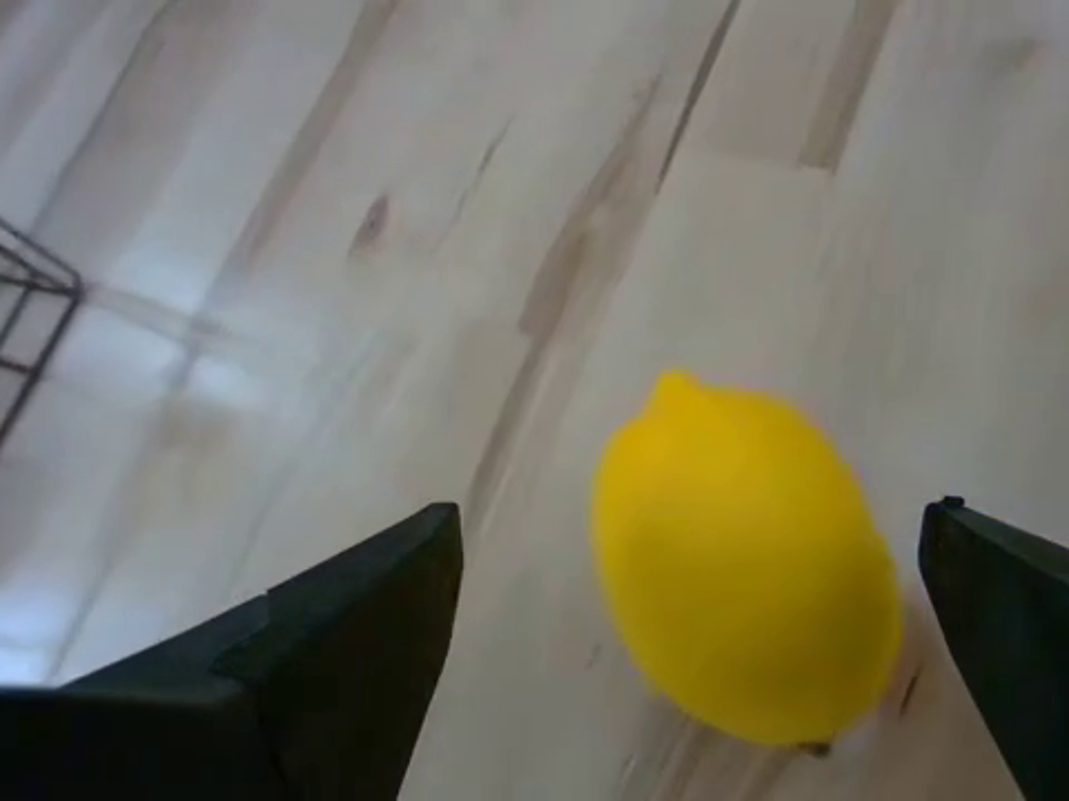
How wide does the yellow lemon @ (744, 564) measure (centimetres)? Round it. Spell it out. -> Five centimetres.
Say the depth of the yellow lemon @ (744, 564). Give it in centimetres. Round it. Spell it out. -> Eleven centimetres.
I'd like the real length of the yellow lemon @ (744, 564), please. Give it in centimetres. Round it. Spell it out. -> Seven centimetres.
